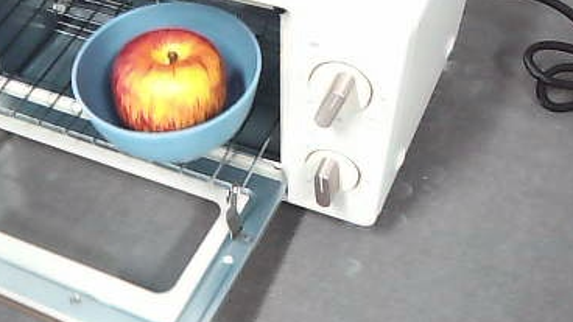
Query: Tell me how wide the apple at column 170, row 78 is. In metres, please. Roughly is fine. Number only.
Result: 0.07
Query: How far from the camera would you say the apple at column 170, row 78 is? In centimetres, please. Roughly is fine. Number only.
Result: 42
